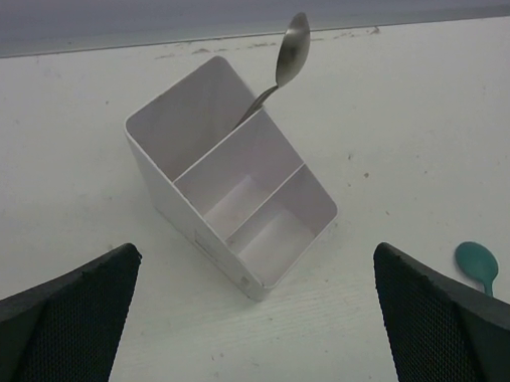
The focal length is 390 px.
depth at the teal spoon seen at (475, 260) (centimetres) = 39.7
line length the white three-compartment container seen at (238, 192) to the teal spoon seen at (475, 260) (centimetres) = 25.0
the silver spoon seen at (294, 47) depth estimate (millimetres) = 262
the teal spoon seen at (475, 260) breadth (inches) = 1.8
